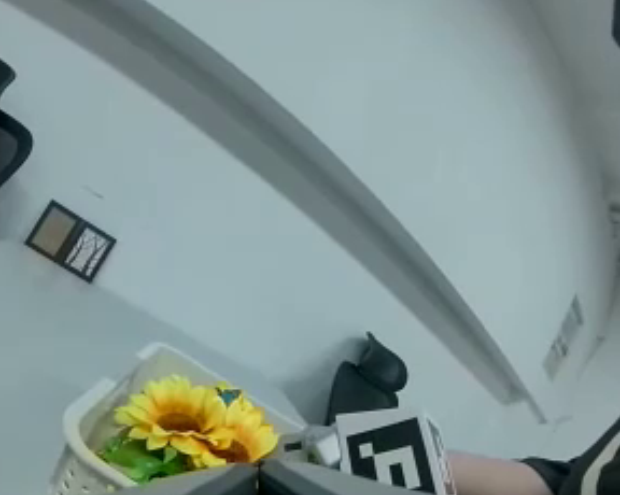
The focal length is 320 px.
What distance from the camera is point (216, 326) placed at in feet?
3.128

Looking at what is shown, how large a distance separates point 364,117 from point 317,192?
269 millimetres

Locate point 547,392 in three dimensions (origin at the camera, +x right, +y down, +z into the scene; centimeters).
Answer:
(156.6, 84.9, 176.1)

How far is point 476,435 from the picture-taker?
1.652 metres

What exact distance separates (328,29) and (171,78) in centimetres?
46.9

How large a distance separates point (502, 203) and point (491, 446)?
1559 mm

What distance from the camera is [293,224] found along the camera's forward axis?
1036mm

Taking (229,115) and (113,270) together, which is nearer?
(113,270)

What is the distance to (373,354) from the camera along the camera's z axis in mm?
1114

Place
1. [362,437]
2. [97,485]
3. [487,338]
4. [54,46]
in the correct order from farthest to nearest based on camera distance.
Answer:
[487,338] > [54,46] > [362,437] > [97,485]

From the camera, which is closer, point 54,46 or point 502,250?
point 54,46

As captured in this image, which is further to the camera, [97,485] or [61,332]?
[61,332]

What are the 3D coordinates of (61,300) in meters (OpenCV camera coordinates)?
(-0.528, 0.094, 0.565)

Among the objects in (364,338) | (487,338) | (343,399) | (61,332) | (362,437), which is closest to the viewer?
(362,437)

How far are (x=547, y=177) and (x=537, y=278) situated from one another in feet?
1.600

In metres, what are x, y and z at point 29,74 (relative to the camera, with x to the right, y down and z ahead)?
(-0.722, -0.515, 0.660)

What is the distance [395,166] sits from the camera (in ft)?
3.390

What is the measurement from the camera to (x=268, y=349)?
3.392 feet

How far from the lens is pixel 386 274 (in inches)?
47.60

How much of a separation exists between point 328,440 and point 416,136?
105.2cm

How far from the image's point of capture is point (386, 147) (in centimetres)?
101.6

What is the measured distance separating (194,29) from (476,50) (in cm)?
105.8

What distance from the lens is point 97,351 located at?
48.2 cm
